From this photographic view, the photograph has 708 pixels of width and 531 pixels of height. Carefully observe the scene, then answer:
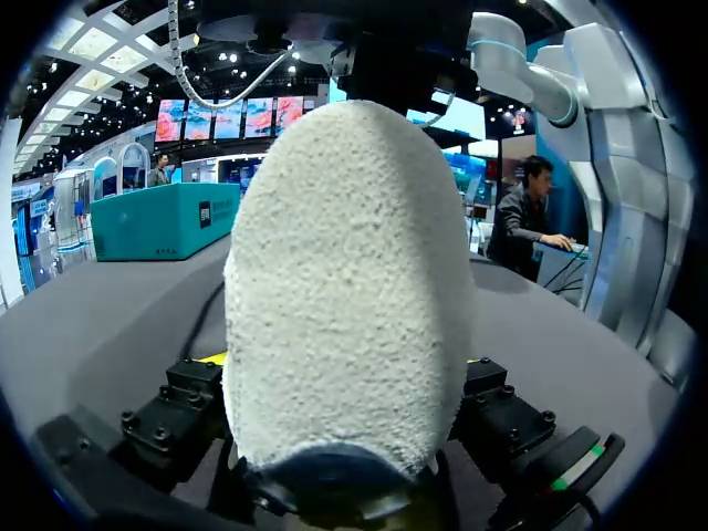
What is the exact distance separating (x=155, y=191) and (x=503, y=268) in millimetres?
668

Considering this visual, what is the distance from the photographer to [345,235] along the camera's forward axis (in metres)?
0.048

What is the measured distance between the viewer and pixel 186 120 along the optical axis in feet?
11.918

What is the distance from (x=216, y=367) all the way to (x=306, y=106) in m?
5.406

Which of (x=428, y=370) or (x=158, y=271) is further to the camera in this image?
(x=158, y=271)

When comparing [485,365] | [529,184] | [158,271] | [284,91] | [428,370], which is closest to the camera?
[428,370]

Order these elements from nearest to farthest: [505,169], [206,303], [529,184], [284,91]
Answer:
1. [206,303]
2. [529,184]
3. [505,169]
4. [284,91]

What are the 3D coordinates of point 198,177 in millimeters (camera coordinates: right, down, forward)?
(-3360, -1986, 4291)

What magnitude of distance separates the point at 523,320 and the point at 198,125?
19.518 feet

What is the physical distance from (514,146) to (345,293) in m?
4.700

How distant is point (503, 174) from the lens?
3.334 metres

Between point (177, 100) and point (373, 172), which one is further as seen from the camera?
point (177, 100)

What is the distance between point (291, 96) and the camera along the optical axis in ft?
13.201

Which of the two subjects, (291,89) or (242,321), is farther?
(291,89)

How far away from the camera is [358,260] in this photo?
0.048 meters

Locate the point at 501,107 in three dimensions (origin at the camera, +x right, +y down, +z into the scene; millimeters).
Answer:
(2976, -3011, 2975)

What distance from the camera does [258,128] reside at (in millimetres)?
4125

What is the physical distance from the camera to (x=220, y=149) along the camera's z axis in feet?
13.660

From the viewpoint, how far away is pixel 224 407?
62 millimetres

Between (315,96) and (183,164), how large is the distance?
336.3 centimetres

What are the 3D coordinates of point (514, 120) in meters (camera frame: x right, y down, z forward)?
(3.094, -2.661, 2.830)

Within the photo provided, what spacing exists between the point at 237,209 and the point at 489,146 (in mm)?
4577

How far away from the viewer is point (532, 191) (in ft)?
3.569
